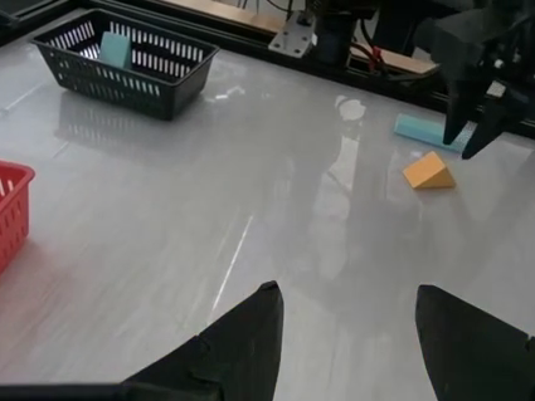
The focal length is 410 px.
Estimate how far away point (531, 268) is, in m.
0.394
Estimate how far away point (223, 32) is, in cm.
60.4
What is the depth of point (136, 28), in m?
0.479
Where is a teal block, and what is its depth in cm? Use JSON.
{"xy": [116, 44], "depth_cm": 45.9}
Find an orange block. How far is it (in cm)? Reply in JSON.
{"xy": [427, 174], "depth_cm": 44.3}
